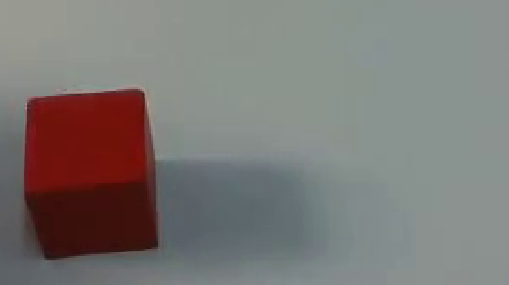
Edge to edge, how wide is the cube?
2.0 in
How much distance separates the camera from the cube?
17.0 in
